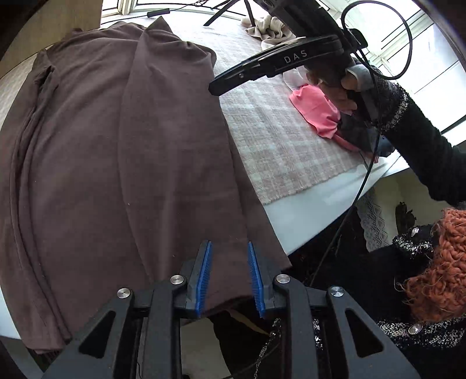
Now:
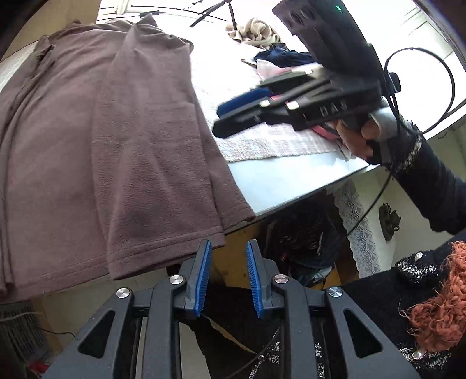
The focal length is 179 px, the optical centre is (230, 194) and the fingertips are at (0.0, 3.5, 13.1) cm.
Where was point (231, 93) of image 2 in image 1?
[261, 115]
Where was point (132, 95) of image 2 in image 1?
[157, 127]
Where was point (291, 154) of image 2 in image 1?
[321, 181]
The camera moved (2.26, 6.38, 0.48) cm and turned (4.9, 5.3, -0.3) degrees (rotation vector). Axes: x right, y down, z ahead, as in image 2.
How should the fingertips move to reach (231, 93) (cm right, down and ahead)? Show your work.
Same point in image 1: (261, 115)
Lens distortion: too large to triangulate
Depth ≈ 25.4 cm
Right of the camera ≈ 0.2 cm
Down from the camera ≈ -16.1 cm
From the fingertips = (right, down, depth) - fingertips = (0.2, -16.1, 25.4) - (0.0, 3.5, 13.1) = (0.2, -19.6, 12.3) cm
Between the fingers? no
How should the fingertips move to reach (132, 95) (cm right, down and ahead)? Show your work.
Same point in image 1: (157, 127)
Lens distortion: too large to triangulate
Depth ≈ 16.5 cm
Right of the camera ≈ -11.5 cm
Down from the camera ≈ -11.7 cm
From the fingertips = (right, down, depth) - fingertips = (-11.5, -11.7, 16.5) - (0.0, 3.5, 13.1) = (-11.5, -15.2, 3.4) cm
Between the fingers? no
